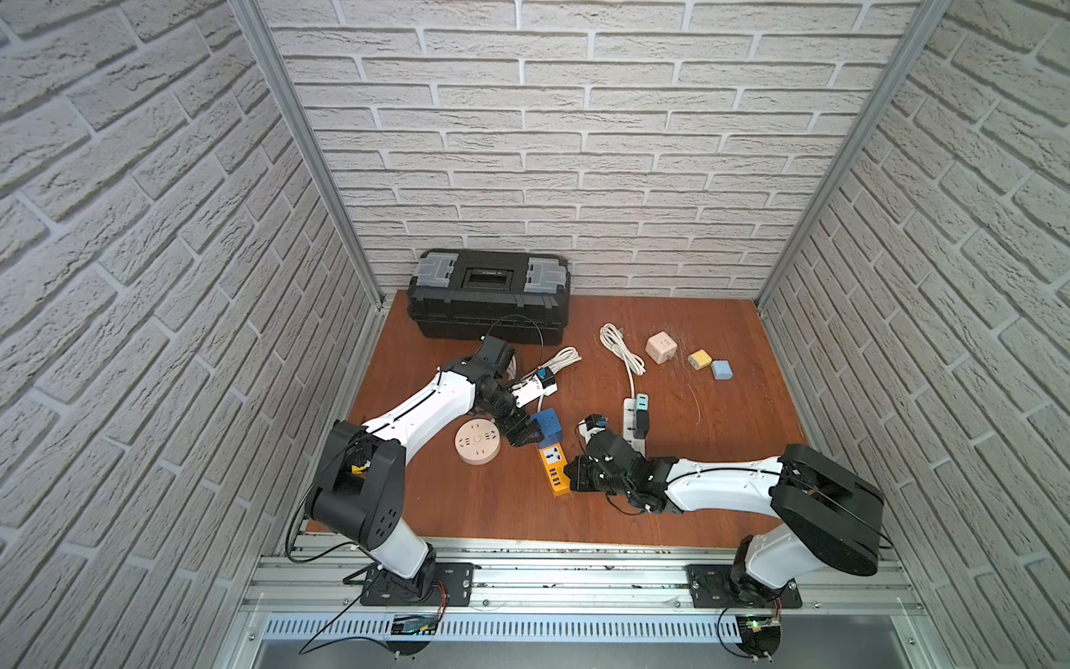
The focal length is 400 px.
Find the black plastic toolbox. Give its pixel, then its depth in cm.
(505, 297), 99.8 cm
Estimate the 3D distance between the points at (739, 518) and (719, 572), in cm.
12.7
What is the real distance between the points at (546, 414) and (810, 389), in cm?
69.7
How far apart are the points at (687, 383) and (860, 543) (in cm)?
62.0
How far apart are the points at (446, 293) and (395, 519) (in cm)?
61.6
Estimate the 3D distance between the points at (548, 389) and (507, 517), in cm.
28.6
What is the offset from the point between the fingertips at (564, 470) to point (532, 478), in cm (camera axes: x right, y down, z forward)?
-6.9, 2.5, 2.7
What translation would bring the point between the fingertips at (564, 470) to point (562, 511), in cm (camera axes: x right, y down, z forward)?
-0.4, 8.1, -1.5
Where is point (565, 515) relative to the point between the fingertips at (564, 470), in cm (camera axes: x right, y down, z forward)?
0.3, 8.6, -2.2
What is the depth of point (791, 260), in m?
1.111
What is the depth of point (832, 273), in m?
0.969
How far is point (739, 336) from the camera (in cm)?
115.6
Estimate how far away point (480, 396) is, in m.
0.658
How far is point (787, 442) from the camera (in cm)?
95.4
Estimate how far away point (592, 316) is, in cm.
120.0
